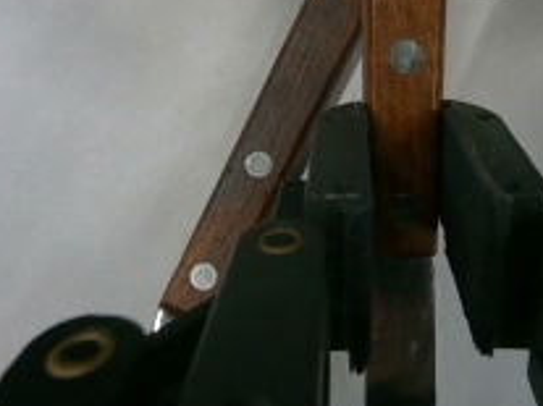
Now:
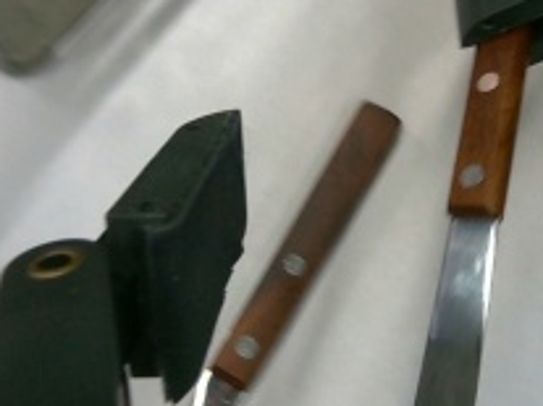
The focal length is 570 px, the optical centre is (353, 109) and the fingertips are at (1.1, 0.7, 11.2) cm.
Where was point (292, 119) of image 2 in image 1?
out of view
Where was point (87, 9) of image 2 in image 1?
out of view
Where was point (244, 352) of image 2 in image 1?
[199, 282]
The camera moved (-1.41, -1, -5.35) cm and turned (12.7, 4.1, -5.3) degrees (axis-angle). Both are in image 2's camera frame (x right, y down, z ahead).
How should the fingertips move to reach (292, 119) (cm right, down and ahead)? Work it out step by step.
In image 1: out of view, so can't triangulate
Depth ~ 20.0 cm
Right of the camera = (x - centre x) * depth / focal length = (292 - 353) * 20.0 / 570 = -2.1 cm
Down from the camera = (y - centre y) * depth / focal length = (119 - 109) * 20.0 / 570 = 0.4 cm
Offset = (right, down, depth) - fingertips = (-2.1, 0.4, 20.0) - (1.1, 0.7, 11.2) = (-3.2, -0.3, 8.8) cm
Between the fingers? no
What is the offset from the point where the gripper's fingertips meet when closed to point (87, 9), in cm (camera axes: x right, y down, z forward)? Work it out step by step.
In image 1: out of view, so can't triangulate
Depth ~ 19.5 cm
Right of the camera = (x - centre x) * depth / focal length = (87 - 353) * 19.5 / 570 = -9.1 cm
Down from the camera = (y - centre y) * depth / focal length = (9 - 109) * 19.5 / 570 = -3.4 cm
Offset = (right, down, depth) - fingertips = (-9.1, -3.4, 19.5) - (1.1, 0.7, 11.2) = (-10.2, -4.1, 8.3) cm
Between the fingers? no
